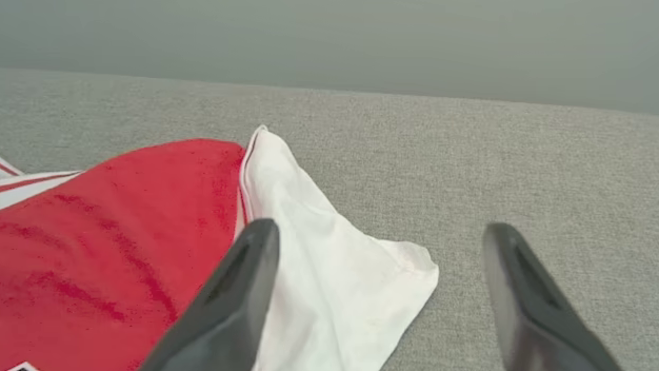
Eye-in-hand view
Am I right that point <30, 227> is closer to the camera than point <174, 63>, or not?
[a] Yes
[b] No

[a] Yes

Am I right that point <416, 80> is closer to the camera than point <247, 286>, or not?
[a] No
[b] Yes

[a] No

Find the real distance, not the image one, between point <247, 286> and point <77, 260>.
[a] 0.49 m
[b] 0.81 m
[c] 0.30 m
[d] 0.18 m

[d] 0.18 m

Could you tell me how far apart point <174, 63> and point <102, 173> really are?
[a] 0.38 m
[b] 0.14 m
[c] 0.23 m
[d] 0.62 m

[a] 0.38 m

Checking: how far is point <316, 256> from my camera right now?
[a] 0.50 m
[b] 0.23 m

[b] 0.23 m

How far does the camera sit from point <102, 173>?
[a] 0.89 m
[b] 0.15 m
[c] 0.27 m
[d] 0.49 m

[c] 0.27 m

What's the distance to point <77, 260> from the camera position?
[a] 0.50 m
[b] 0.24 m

[b] 0.24 m

